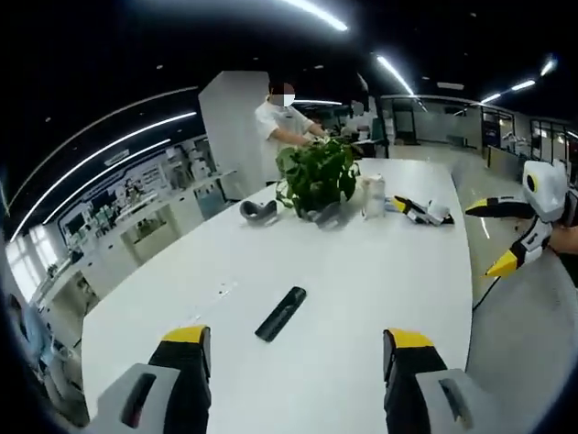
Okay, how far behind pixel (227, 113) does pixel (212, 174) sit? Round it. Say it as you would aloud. Fifty-five centimetres
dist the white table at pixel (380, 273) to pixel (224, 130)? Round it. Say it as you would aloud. Two hundred sixty-three centimetres
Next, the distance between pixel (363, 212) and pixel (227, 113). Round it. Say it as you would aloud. Two hundred twenty-seven centimetres
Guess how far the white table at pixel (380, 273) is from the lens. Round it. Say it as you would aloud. Forty-one centimetres
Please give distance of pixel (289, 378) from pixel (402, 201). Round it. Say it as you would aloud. Sixty centimetres
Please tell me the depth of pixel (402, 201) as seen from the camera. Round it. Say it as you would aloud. Fifty-six centimetres
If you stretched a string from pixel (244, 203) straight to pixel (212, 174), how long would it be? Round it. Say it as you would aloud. Two hundred eighteen centimetres
